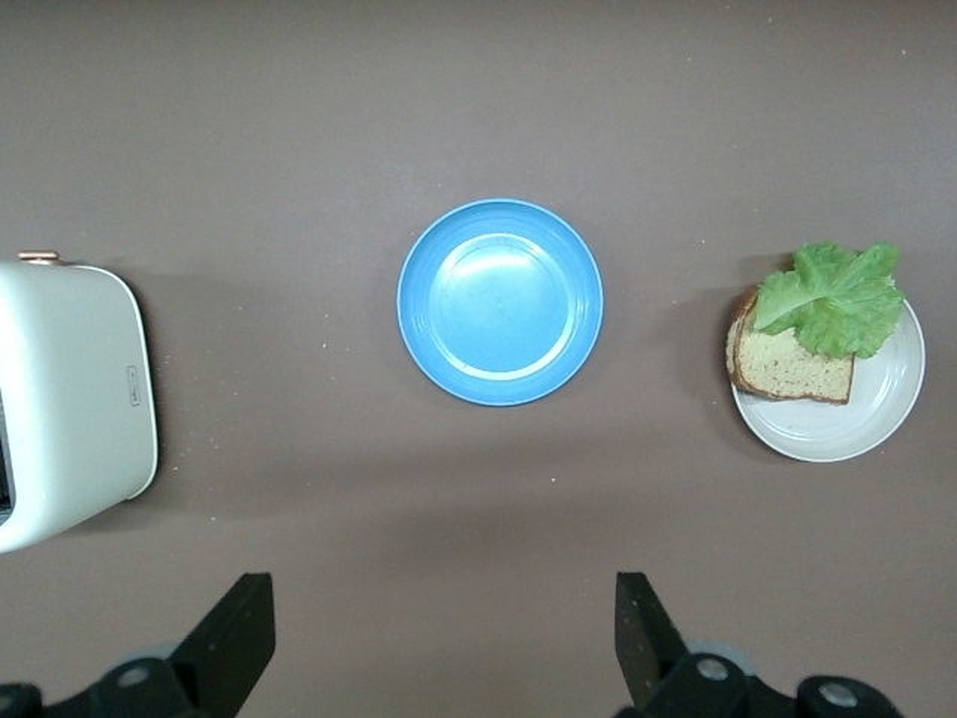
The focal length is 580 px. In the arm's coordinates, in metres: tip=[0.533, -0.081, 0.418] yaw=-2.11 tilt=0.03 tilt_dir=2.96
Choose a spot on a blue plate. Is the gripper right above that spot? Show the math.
Blue plate: at (500, 283)
Where the gripper would land: (468, 377)
Gap right in the picture ~ 0.033 m
Gap up in the picture ~ 0.093 m
Picture right, in the arm's axes = (cos(yaw), sin(yaw)) = (cos(-2.11), sin(-2.11)) = (-0.513, -0.858)
Picture up, in the arm's axes = (-sin(yaw), cos(yaw)) = (0.858, -0.513)
Move = gap right * picture right + gap up * picture up = 0.033 * (-0.513, -0.858) + 0.093 * (0.858, -0.513) = (0.063, -0.076) m
Goal = tip + move = (0.533, -0.081) + (0.063, -0.076) = (0.596, -0.157) m
Length of the move = sqrt(0.063**2 + (-0.076)**2) = 0.099 m
Lined up (within 0.02 m)? 0.099 >= 0.02, so no
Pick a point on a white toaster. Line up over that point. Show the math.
White toaster: at (78, 415)
Where the gripper would land: (468, 377)
Gap right in the picture ~ -0.310 m
Gap up in the picture ~ -0.008 m
Picture right, in the arm's axes = (cos(yaw), sin(yaw)) = (cos(-2.11), sin(-2.11)) = (-0.513, -0.858)
Picture up, in the arm's axes = (-sin(yaw), cos(yaw)) = (0.858, -0.513)
Move = gap right * picture right + gap up * picture up = -0.310 * (-0.513, -0.858) + (-0.008) * (0.858, -0.513) = (0.152, 0.270) m
Goal = tip + move = (0.533, -0.081) + (0.152, 0.270) = (0.685, 0.189) m
Length of the move = sqrt(0.152**2 + 0.270**2) = 0.310 m
Lined up before the move (within 0.02 m)? 0.310 >= 0.02, so no
